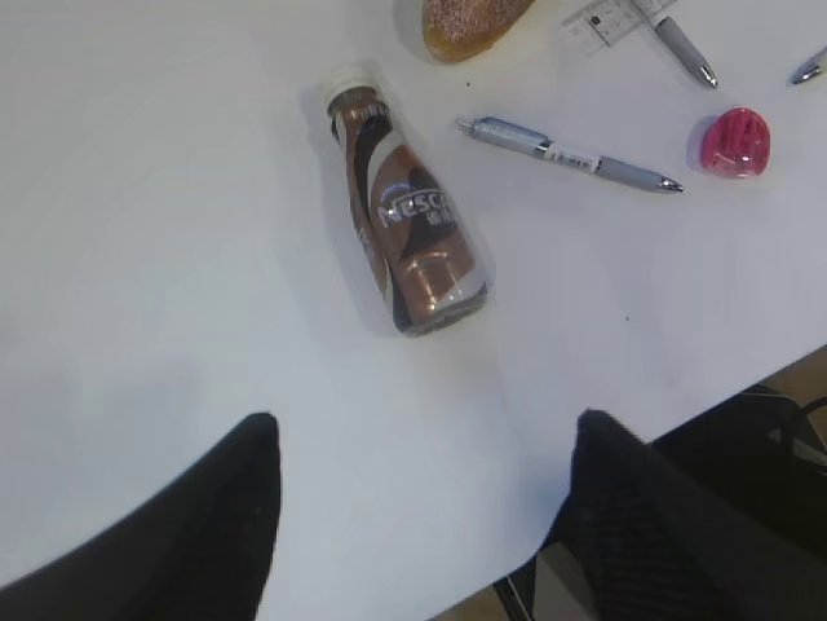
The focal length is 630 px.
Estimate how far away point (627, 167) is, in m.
0.402
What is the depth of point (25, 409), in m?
0.394
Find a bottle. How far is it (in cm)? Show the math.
Pixel: (429, 274)
Endpoints: (352, 215), (434, 178)
Span in the image = sqrt((434 - 352)**2 + (215 - 178)**2) = 90 px
Real span ~ 5.1 cm
Distance = focal length * real span / span in the image = 630 * 5.1 / 90 = 35.7 cm
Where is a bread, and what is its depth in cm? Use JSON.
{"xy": [460, 29], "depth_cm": 38.8}
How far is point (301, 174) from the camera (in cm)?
41.4
